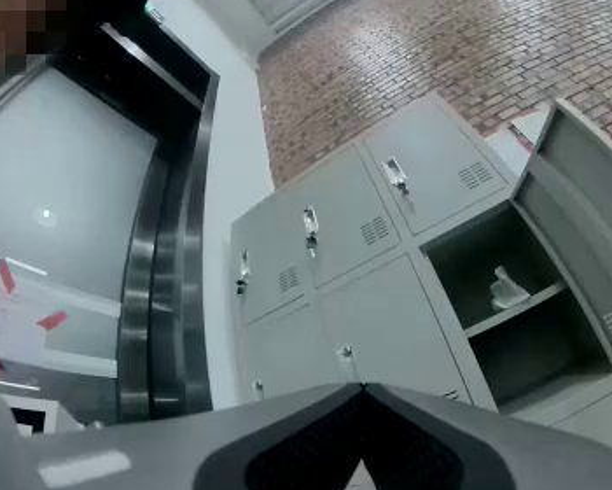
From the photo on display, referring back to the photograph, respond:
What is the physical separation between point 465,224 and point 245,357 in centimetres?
70.4

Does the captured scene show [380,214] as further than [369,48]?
No

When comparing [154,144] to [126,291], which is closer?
[126,291]

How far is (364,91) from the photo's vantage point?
1.558 metres

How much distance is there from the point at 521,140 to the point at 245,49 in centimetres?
345.6

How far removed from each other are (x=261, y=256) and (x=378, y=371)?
526mm

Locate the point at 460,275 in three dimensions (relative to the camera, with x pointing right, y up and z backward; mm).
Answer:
(437, -87, -663)

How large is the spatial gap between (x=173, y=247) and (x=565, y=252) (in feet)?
3.566

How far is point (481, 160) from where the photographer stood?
21.17 inches

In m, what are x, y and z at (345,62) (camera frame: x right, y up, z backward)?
(0.255, 1.451, -1.857)

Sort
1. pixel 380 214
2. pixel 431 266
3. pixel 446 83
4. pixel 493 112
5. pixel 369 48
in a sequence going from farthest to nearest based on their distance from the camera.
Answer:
pixel 369 48
pixel 446 83
pixel 493 112
pixel 380 214
pixel 431 266

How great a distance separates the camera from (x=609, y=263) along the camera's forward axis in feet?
0.783

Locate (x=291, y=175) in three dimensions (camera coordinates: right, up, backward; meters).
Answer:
(-0.101, 0.438, -1.678)

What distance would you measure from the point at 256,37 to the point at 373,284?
389.8 centimetres

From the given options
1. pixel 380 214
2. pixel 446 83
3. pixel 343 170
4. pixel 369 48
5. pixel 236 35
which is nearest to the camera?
pixel 380 214

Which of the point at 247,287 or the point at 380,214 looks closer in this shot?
the point at 380,214

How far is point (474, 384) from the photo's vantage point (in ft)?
1.264

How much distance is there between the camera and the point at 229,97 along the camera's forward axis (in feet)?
6.315

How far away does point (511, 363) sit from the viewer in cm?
55.9

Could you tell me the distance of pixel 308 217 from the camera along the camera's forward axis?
81.2 centimetres

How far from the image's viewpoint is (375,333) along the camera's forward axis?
1.801 ft

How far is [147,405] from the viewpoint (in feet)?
2.193

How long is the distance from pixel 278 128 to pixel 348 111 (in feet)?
2.117
